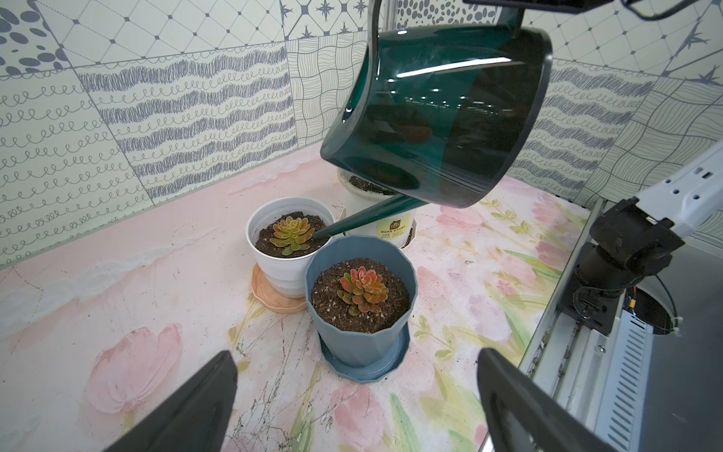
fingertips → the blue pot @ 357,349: 20.8 centimetres
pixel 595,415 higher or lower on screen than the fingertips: lower
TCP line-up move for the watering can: 6.0 centimetres right and 5.6 centimetres up
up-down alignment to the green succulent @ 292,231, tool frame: 9.4 centimetres down
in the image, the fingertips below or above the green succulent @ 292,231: below
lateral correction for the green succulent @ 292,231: 9.4 centimetres left
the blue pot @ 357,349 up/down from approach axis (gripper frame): 16.2 centimetres down
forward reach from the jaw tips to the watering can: 15.4 centimetres
